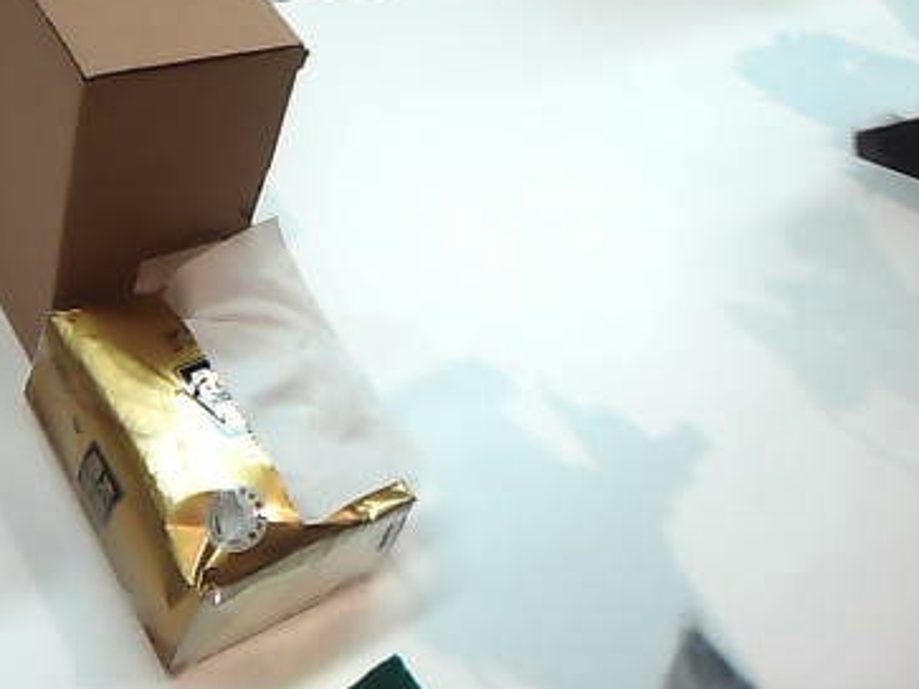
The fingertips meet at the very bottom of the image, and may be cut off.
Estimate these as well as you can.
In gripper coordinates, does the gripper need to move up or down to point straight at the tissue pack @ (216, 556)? down
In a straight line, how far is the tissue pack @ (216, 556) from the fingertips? 326 mm
